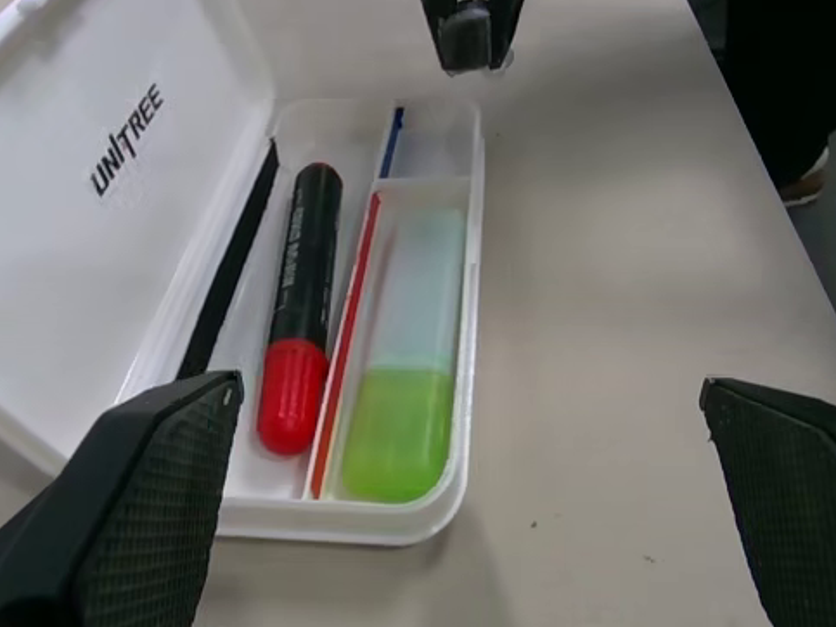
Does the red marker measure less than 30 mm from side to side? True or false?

True.

